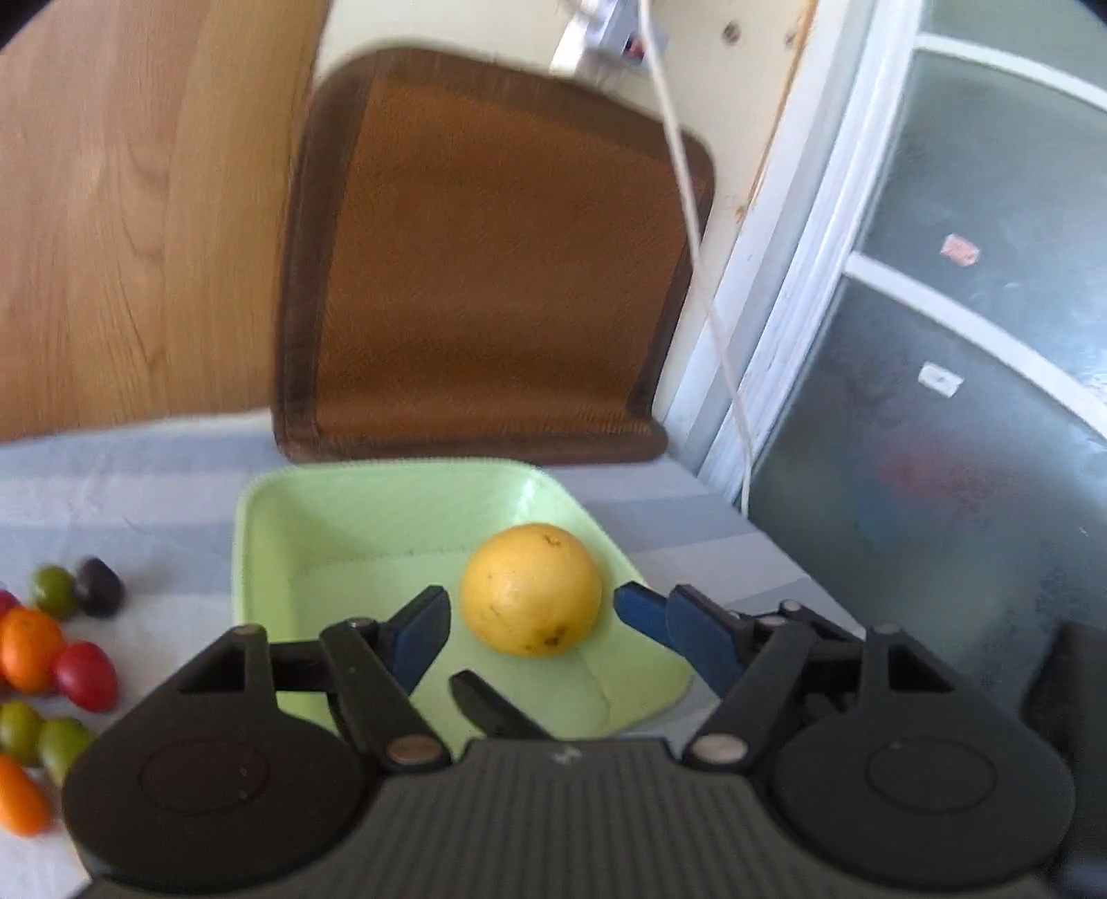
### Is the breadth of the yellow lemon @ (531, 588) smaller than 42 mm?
no

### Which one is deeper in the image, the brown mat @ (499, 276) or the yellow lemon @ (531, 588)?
the brown mat

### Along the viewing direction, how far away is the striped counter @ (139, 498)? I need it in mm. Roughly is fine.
approximately 245 mm

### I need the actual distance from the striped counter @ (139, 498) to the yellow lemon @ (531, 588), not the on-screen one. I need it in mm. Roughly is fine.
approximately 262 mm

